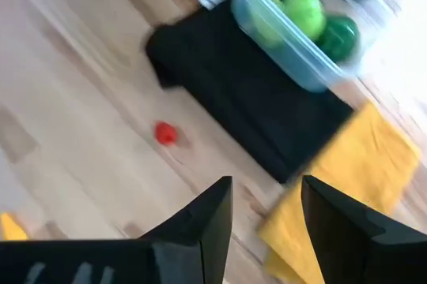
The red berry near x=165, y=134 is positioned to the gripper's left.
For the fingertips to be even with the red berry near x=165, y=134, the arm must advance 17.4 cm.
